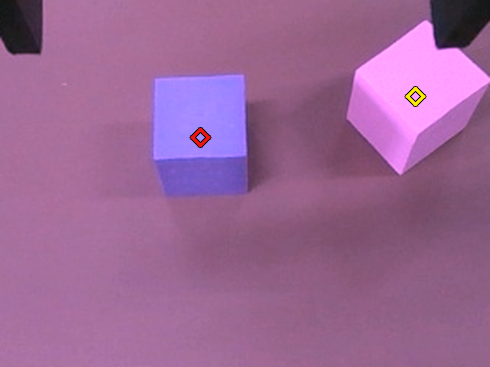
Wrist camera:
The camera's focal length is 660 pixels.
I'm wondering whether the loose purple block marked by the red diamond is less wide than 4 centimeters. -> no
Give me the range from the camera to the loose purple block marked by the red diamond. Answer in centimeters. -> ~42.5 centimeters
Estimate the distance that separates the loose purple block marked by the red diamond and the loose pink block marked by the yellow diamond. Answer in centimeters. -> ~13.8 centimeters
